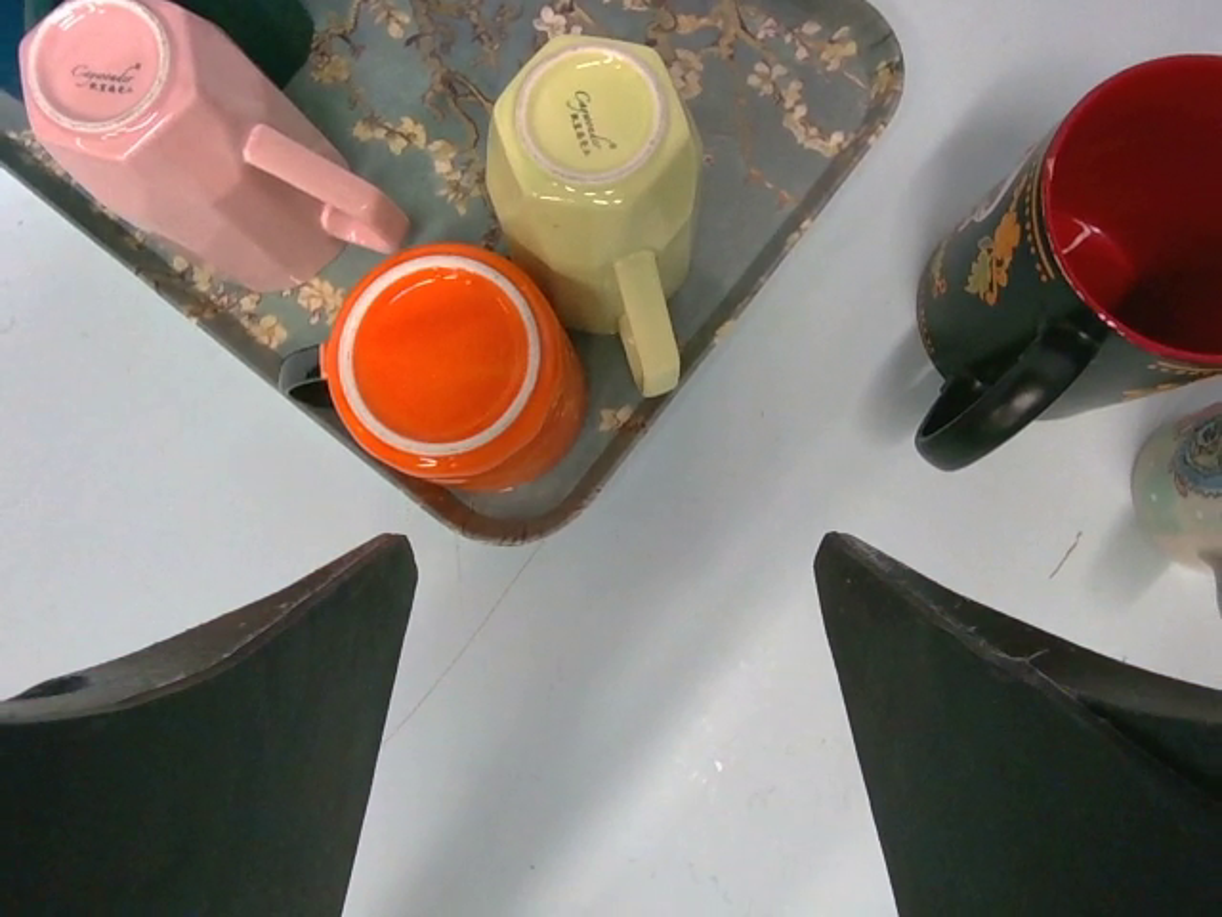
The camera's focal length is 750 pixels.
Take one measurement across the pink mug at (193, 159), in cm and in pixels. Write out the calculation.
True span ~ 7.0 cm
Edge pixels: (132, 220), (269, 84)
Span in the image = sqrt((269 - 132)**2 + (220 - 84)**2) = 193 px
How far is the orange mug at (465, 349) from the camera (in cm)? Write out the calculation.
True span ~ 8.1 cm
Edge pixels: (384, 463), (522, 271)
Span in the image = sqrt((522 - 384)**2 + (463 - 271)**2) = 236 px
Depth = focal length * true span / span in the image = 750 * 8.1 / 236 = 25.7 cm
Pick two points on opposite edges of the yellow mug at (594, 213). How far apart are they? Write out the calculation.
True span ~ 7.0 cm
Edge pixels: (492, 202), (693, 224)
Span in the image = sqrt((693 - 492)**2 + (224 - 202)**2) = 202 px
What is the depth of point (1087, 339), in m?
0.24
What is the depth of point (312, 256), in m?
0.33
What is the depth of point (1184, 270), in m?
0.30
